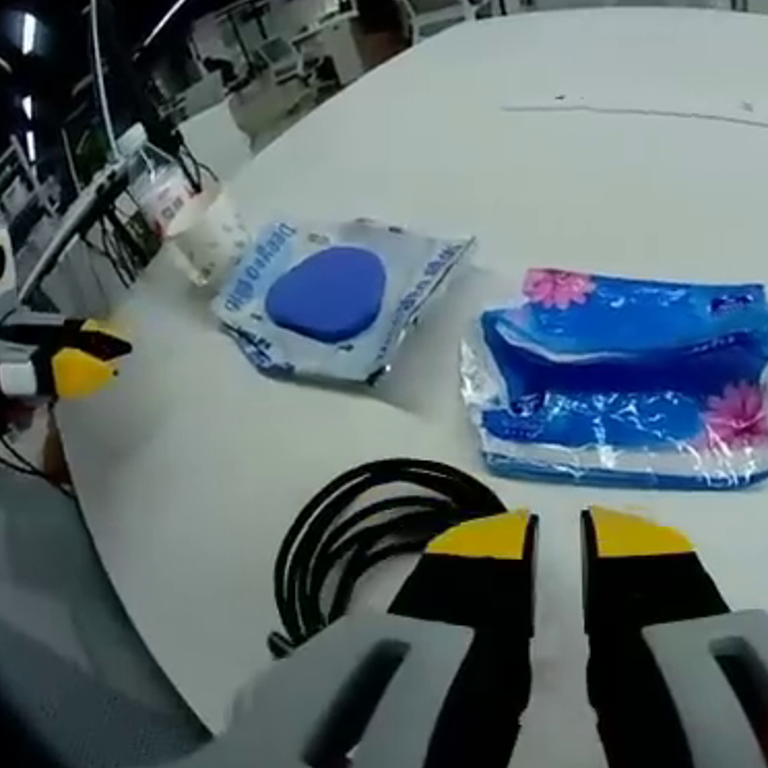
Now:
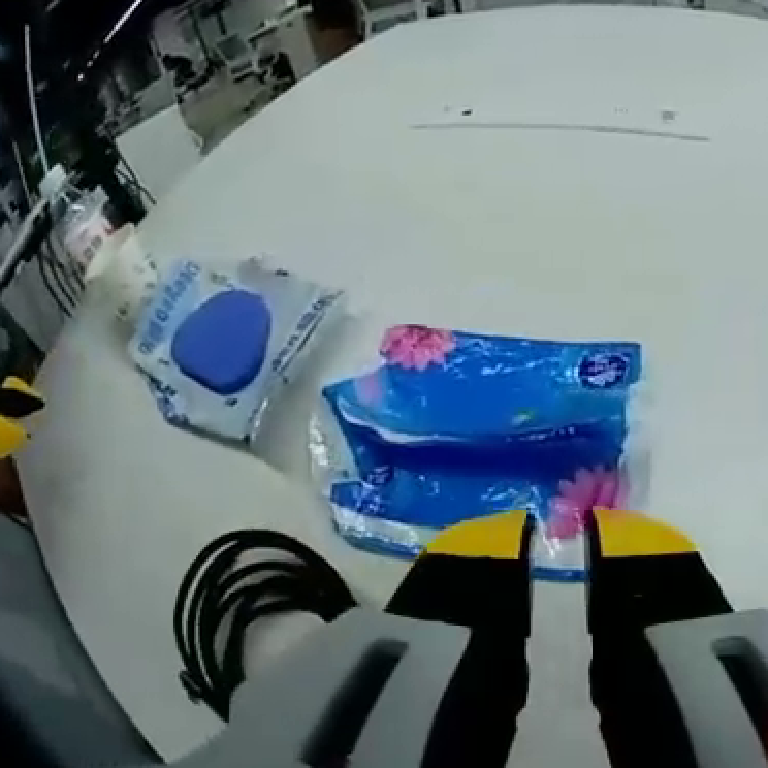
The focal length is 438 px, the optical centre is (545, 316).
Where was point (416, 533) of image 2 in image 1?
[576, 455]
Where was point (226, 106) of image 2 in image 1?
[269, 109]
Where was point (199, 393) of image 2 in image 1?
[301, 343]
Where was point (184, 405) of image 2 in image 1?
[283, 356]
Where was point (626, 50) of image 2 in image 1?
[694, 49]
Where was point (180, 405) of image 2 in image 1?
[278, 356]
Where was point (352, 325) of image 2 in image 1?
[477, 276]
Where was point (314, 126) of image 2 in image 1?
[396, 110]
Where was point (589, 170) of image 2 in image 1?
[686, 148]
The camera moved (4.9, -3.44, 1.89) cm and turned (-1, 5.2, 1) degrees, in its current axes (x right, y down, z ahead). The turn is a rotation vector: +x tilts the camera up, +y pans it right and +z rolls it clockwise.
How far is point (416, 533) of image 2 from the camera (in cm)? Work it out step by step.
Match in image 1: (576, 455)
Lens distortion: too large to triangulate
Estimated depth ~ 15.8 cm
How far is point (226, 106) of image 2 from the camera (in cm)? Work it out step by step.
Match in image 1: (269, 109)
Lens distortion: too large to triangulate
Estimated depth ~ 325.5 cm
